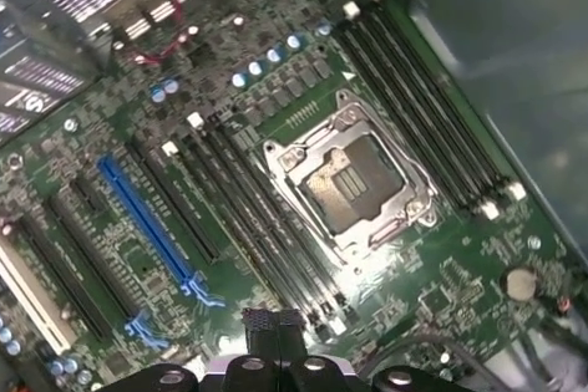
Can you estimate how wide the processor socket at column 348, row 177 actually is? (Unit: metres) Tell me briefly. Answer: About 0.077 m across.
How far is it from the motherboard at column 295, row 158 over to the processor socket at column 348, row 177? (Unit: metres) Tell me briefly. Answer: Estimated: 0.036 m.
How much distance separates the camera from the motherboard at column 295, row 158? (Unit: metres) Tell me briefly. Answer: Somewhere near 0.307 m.
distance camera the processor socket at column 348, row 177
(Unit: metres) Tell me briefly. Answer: The depth is 0.312 m.
